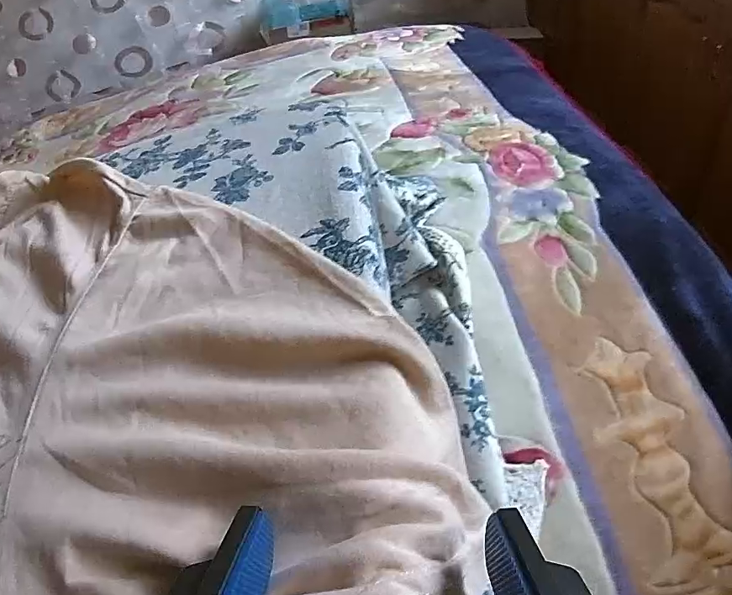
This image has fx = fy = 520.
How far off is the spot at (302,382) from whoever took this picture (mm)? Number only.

155

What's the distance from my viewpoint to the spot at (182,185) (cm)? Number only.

25.9

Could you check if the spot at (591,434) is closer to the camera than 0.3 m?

no

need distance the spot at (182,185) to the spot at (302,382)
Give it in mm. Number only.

155

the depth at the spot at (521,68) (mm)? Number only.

1000

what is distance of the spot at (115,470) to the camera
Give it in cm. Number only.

14.0

